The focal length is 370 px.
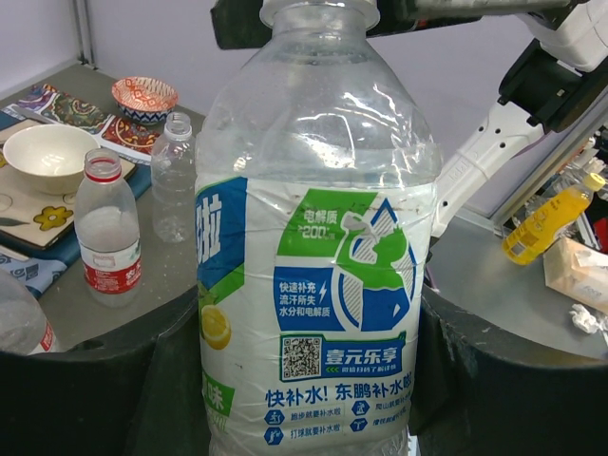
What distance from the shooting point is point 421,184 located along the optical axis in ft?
0.272

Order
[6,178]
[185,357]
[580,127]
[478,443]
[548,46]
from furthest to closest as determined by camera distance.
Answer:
[580,127] → [6,178] → [548,46] → [185,357] → [478,443]

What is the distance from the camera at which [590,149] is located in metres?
0.795

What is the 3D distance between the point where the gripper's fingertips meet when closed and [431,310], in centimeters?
6.0

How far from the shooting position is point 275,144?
0.079 meters

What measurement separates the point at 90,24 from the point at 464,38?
779mm

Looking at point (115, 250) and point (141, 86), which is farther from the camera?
point (141, 86)

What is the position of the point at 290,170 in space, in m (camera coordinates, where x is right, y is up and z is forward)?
(-0.004, 0.012, 0.077)

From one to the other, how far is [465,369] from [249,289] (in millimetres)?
46

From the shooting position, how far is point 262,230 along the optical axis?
0.253 feet

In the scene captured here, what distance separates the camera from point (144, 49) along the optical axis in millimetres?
815

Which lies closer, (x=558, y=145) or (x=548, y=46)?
(x=548, y=46)

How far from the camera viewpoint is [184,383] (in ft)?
0.302

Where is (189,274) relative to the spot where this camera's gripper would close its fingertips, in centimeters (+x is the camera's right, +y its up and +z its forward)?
(-17.6, -4.7, 39.4)

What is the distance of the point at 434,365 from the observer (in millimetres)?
91

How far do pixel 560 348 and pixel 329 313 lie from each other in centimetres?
75.6

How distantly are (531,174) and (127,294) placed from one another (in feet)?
2.555

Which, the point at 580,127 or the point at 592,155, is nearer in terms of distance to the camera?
the point at 580,127

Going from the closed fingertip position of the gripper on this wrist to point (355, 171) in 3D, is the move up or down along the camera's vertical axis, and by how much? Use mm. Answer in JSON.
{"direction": "up", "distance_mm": 31}

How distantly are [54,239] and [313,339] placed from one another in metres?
0.534

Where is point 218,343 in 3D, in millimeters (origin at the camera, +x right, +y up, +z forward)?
(-21, -26, 85)

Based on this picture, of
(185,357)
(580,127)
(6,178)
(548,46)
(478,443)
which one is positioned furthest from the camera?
(580,127)

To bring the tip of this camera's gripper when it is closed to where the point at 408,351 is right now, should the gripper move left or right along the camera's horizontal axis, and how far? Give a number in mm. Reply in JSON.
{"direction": "right", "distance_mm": 23}

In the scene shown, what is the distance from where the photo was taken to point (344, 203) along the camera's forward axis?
7.7 centimetres

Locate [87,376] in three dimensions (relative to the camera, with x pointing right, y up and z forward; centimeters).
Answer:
(-3.3, -2.2, 5.4)

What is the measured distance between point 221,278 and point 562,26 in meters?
0.378

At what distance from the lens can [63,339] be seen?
435 millimetres
